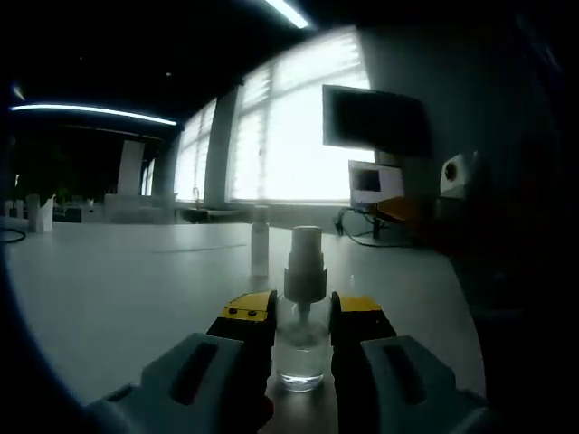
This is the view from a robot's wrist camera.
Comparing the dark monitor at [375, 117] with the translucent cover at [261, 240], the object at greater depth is the dark monitor.
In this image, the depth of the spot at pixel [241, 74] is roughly 2.4 m.
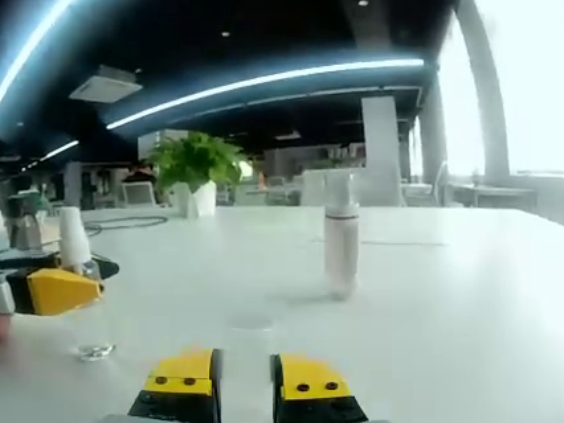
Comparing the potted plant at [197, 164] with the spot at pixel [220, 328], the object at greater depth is the potted plant at [197, 164].
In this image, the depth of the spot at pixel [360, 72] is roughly 3.9 m.
